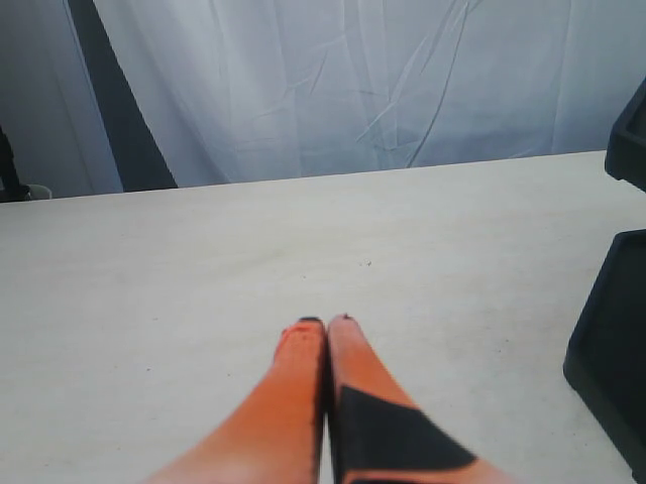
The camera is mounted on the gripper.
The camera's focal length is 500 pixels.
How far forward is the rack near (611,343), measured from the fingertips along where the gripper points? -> 19.1 cm.
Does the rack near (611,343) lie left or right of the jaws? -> Right.
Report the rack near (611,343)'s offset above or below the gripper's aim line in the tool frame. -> Down by 12.8 cm.
